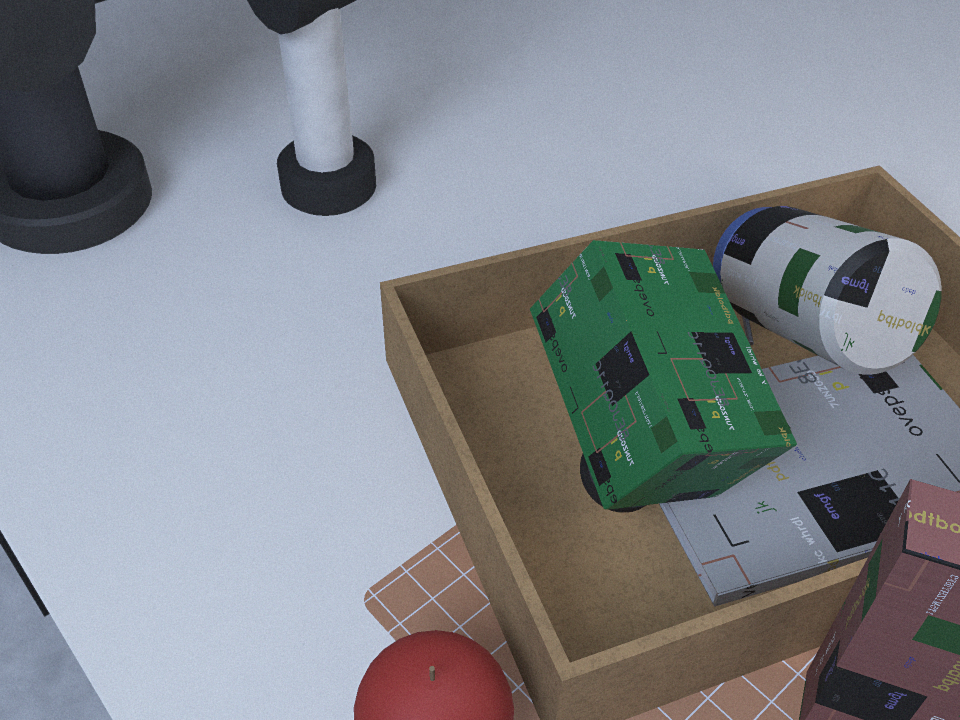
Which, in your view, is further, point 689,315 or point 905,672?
point 689,315

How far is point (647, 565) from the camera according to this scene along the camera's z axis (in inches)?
23.25

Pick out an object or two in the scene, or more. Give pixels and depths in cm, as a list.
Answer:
- jar [830,286]: 58.8 cm

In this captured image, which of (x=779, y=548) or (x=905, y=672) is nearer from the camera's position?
(x=905, y=672)

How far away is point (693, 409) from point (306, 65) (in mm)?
412

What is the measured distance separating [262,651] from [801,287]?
1.274ft

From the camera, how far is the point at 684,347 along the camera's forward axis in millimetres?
548

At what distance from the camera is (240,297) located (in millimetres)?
758

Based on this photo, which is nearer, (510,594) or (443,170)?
(510,594)

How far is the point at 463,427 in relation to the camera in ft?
2.178

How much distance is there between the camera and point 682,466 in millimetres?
521

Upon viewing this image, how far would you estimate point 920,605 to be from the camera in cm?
41.4

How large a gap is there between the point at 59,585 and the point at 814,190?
0.585 m

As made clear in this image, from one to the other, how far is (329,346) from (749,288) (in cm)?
30.1

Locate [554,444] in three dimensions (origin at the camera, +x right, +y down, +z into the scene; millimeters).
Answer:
(50, 56, 654)

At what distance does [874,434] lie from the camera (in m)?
0.646

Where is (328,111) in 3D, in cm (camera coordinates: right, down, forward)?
(-11.9, -19.6, 77.5)

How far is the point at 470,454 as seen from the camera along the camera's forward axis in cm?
55.6
